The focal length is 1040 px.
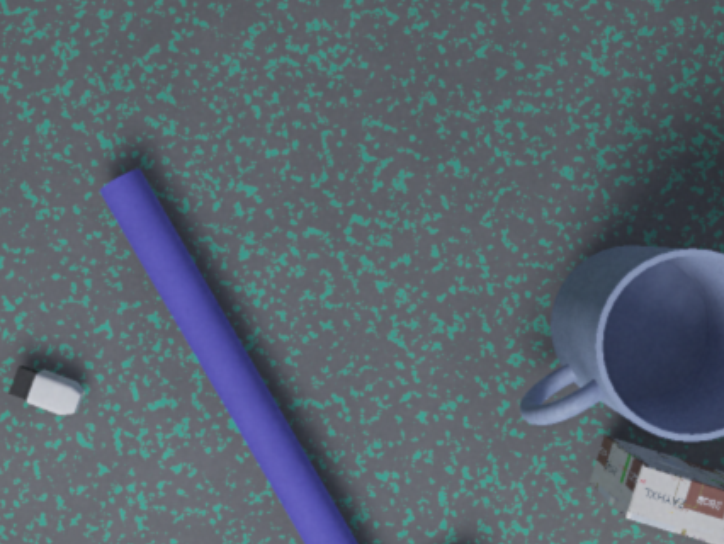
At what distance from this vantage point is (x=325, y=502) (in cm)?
56.5

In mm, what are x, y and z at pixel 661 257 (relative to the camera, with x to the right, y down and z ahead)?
(138, -7, 485)

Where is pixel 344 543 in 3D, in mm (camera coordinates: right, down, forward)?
(-10, 146, 564)

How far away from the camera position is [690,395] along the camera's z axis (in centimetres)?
55.8

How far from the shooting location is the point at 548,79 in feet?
1.90

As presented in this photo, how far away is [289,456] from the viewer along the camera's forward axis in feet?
1.84

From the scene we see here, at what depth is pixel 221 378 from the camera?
0.56m

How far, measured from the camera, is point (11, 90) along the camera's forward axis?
0.57 m

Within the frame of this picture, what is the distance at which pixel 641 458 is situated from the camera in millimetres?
540

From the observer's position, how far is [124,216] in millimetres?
552

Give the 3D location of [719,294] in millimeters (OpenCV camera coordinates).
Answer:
(187, 12, 552)

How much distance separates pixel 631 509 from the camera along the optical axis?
20.34 inches
